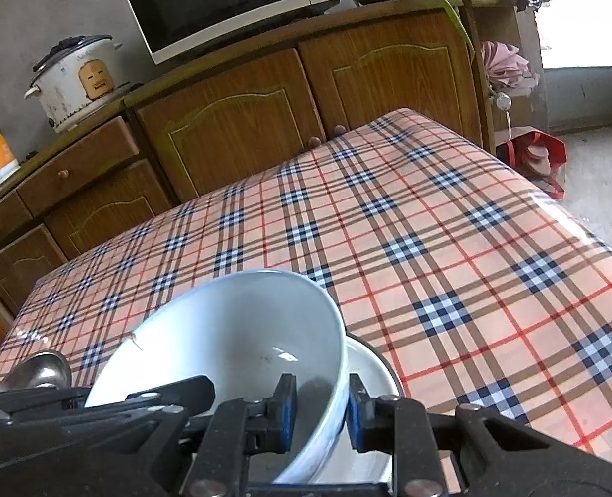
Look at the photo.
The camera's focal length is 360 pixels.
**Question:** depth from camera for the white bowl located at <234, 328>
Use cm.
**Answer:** 17.2 cm.

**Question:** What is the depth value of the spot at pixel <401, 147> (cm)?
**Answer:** 57.5 cm.

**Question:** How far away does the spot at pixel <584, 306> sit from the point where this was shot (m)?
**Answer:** 0.234 m.

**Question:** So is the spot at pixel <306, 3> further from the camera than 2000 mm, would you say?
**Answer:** No.

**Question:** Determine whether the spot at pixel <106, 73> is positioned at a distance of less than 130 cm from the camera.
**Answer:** Yes.

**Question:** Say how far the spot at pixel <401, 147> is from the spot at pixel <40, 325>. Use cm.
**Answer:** 68.5 cm.

